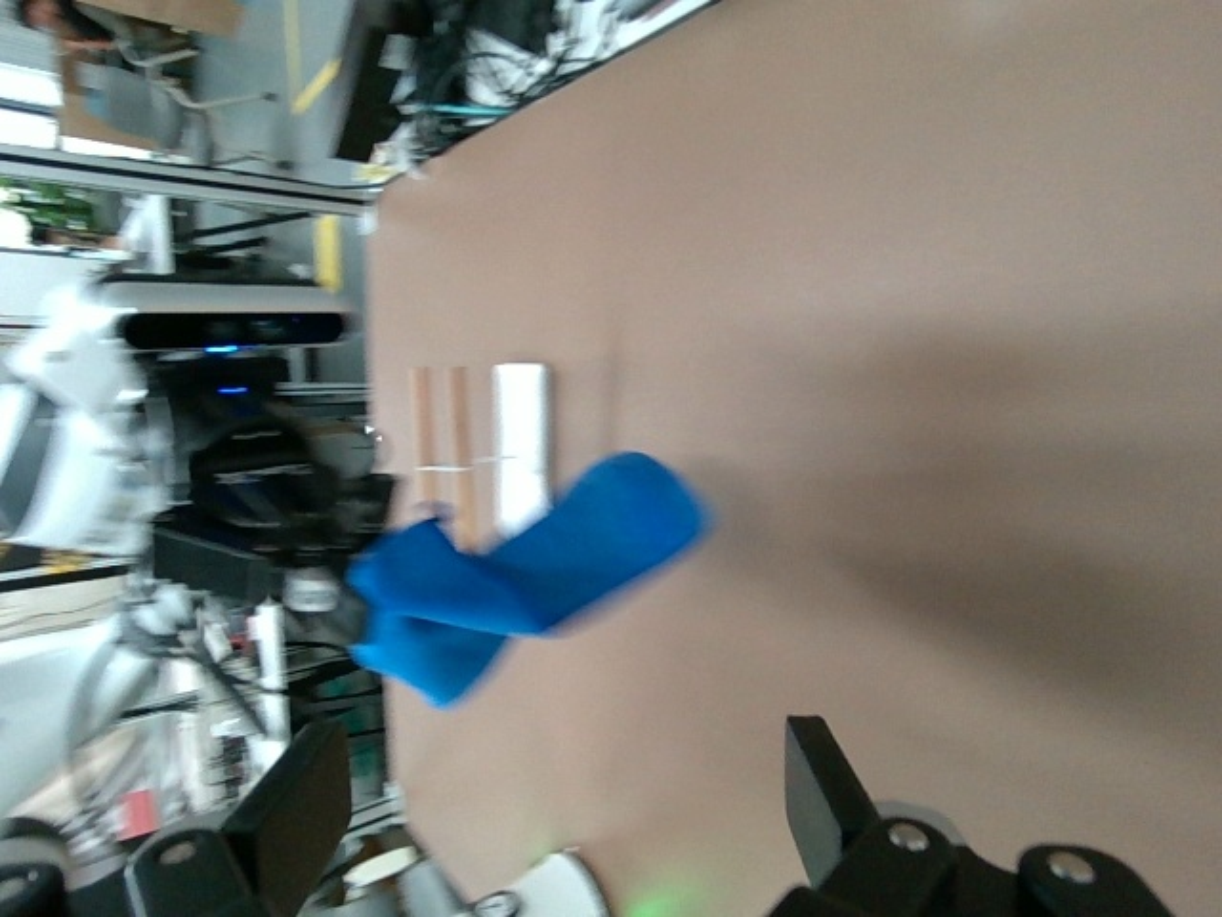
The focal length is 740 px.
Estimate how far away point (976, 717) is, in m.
0.50
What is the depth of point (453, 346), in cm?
110.9
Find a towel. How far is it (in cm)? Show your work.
Location: (545, 564)
Edge pixels: (358, 660), (657, 462)
Span in the image = √((657 − 358)² + (660 − 462)²) = 359 px
Real span ≈ 22.1 cm
Depth = focal length × real span / span in the image = 740 × 22.1 / 359 = 45.6 cm
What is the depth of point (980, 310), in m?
0.48
